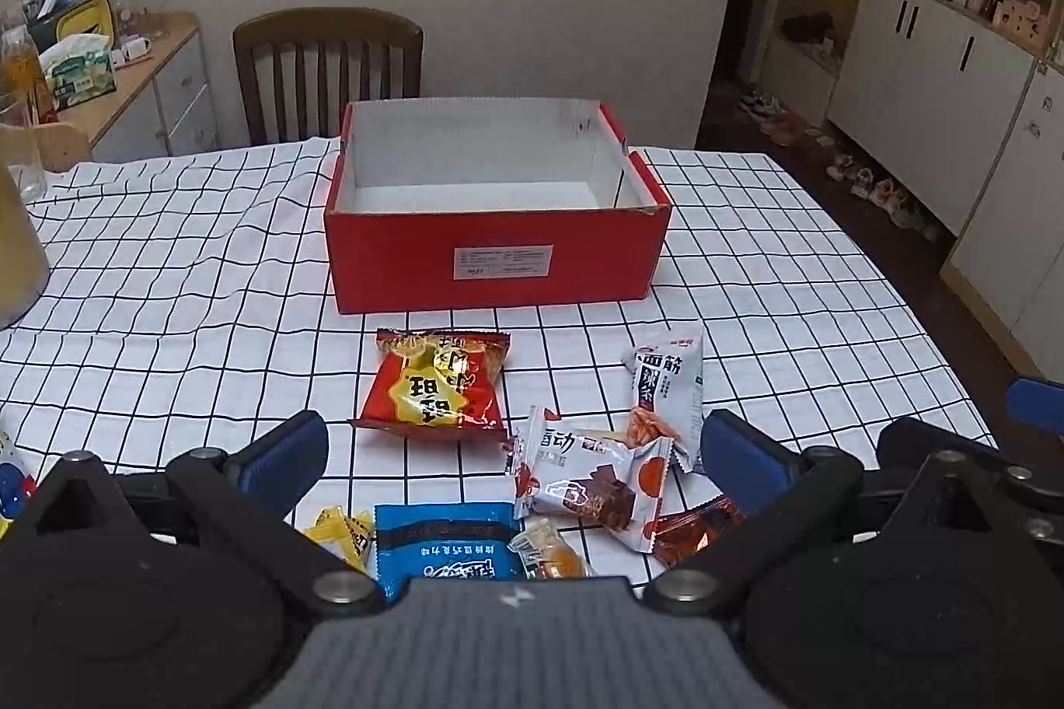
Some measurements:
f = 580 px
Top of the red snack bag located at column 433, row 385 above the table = 47 mm.
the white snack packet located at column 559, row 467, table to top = 48 mm.
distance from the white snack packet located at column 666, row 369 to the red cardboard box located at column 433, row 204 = 323 mm.
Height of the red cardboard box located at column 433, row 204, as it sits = 106 mm.
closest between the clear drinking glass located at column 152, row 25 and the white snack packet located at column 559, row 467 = The white snack packet.
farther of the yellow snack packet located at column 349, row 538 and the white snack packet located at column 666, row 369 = The white snack packet.
